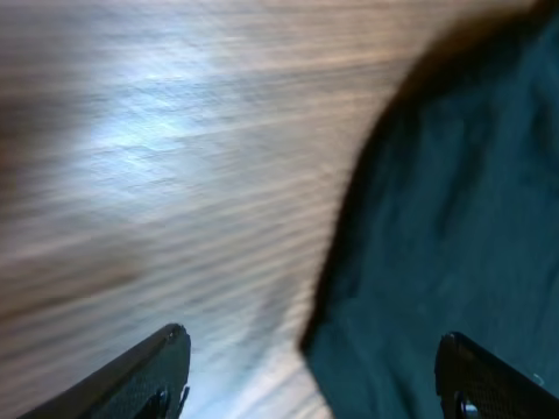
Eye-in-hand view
Which one is more in the foreground, the spot at x=92, y=246 or the spot at x=535, y=116? Return JSON.
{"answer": "spot at x=92, y=246"}

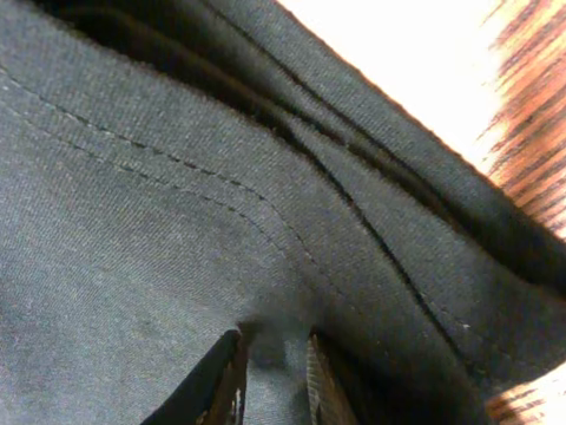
Which one is more in the foreground, the spot at x=324, y=331 or the spot at x=447, y=278? Return JSON.
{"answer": "spot at x=447, y=278"}

